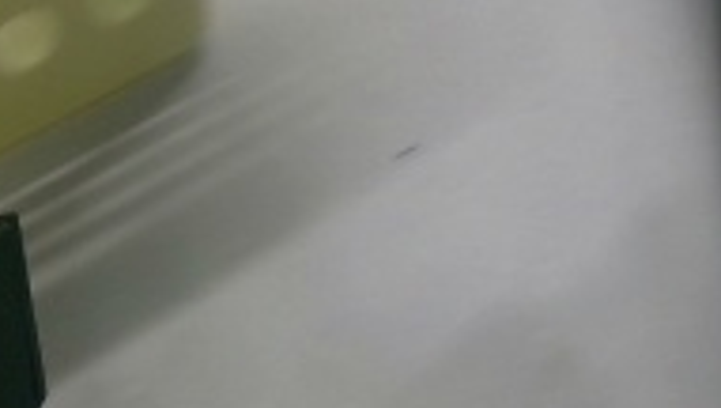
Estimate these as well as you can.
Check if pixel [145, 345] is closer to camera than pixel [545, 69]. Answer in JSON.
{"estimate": true}

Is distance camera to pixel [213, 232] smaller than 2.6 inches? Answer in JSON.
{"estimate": false}

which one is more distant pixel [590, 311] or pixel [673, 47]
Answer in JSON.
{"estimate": "pixel [673, 47]"}

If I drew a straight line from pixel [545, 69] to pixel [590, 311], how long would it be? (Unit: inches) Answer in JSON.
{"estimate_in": 1.8}

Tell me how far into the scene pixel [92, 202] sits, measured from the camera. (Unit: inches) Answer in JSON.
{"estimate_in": 5.0}

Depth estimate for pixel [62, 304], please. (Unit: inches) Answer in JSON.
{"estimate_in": 4.7}

